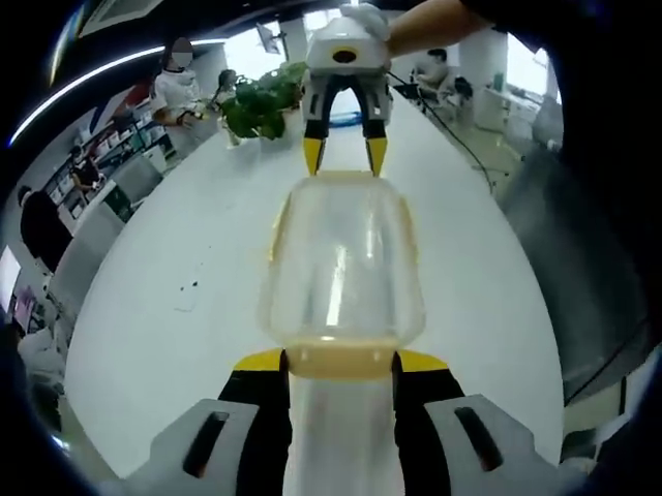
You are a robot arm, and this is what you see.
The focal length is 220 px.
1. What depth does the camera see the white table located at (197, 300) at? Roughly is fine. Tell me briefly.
About 30 cm from the camera.
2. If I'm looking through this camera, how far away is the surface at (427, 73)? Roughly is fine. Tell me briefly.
Somewhere near 215 cm.
